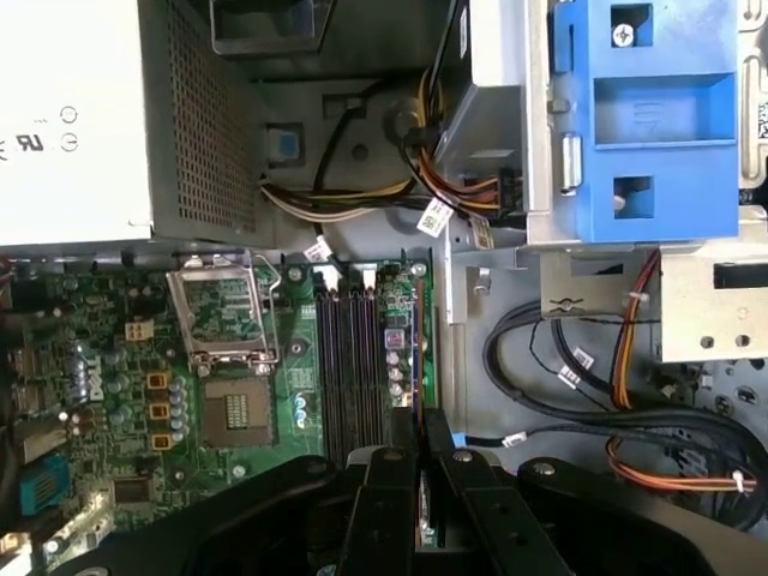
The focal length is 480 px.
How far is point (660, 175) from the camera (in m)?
0.122
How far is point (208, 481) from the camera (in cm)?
28.6
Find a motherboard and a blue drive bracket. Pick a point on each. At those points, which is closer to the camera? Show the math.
Motherboard: pixel (148, 413), depth ≈ 28.2 cm
Blue drive bracket: pixel (643, 75), depth ≈ 12.0 cm
Comparison: 12.0 < 28.2
Answer: blue drive bracket
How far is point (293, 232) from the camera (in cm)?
28.5
